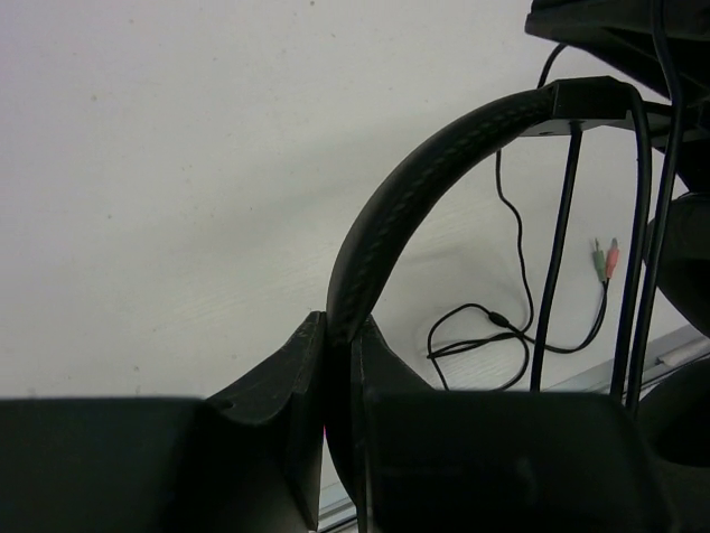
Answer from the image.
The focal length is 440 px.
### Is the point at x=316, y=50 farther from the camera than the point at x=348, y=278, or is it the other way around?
The point at x=316, y=50

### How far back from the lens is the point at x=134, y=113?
Roughly 461 mm

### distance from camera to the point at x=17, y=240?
Roughly 428 mm

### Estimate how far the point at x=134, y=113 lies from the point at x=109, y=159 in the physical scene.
Roughly 56 mm

